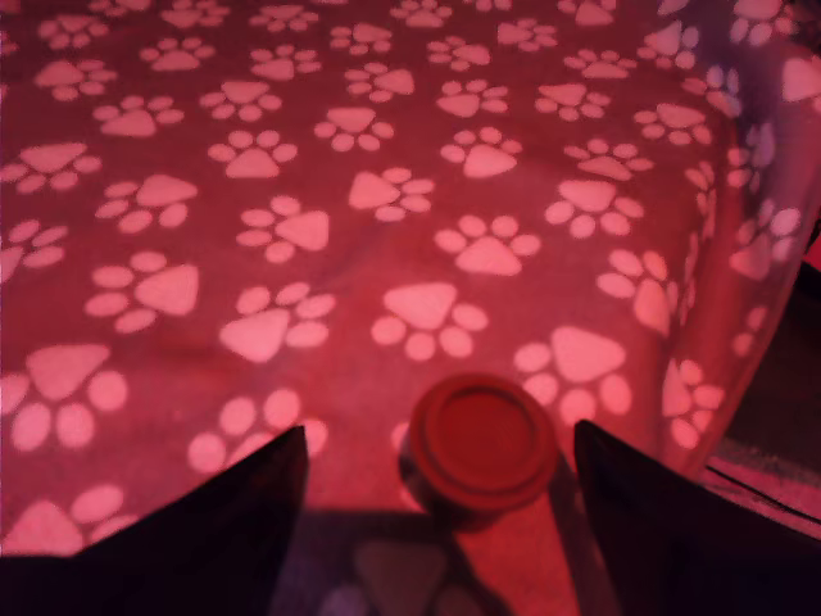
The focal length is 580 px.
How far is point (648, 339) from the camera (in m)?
0.17
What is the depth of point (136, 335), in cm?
16.2
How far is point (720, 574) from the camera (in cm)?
7.3
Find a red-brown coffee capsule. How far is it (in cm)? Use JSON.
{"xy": [480, 442], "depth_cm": 11.6}
